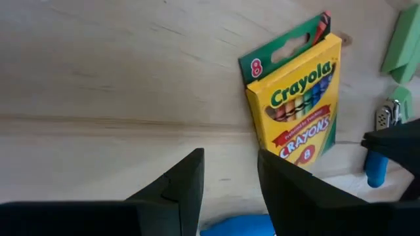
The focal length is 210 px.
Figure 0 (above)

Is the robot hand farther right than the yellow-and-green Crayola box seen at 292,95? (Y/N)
N.

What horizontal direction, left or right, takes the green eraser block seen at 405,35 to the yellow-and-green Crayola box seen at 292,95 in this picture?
Left.

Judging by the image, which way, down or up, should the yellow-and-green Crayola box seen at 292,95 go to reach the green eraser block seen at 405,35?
Up.

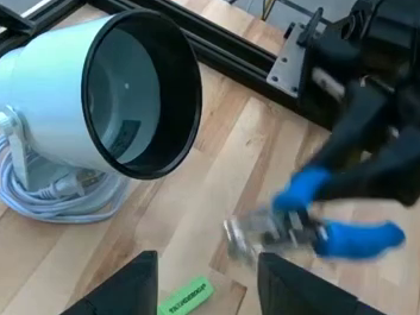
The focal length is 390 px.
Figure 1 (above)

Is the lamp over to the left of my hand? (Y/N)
Y.

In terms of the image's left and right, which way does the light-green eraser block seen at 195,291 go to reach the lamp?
Left.

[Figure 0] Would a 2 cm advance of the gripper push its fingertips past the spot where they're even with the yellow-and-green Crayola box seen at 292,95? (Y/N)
N.

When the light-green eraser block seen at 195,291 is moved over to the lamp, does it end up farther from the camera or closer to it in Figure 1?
Closer.

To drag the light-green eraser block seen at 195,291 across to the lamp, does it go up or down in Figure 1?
Up.

